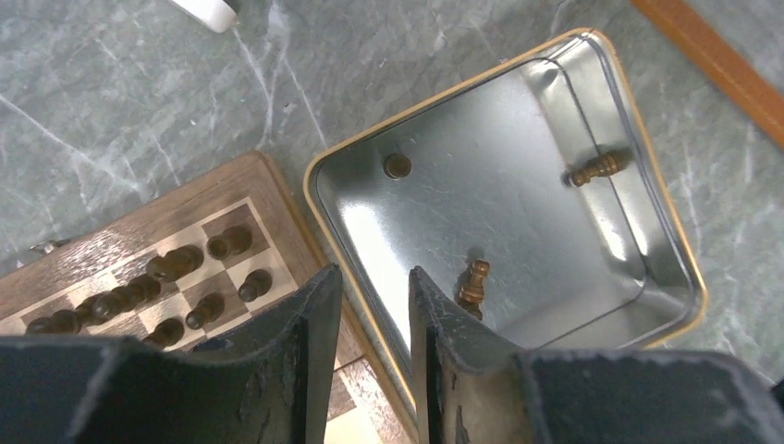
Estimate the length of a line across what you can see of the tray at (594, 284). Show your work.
Real size ≈ 18.0 cm
Edges: (359, 302), (657, 167)
Apparent size = √((657 - 359)² + (302 - 167)²) = 327 px
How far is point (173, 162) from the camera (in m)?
0.257
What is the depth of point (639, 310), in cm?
26.6
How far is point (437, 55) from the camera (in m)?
0.260
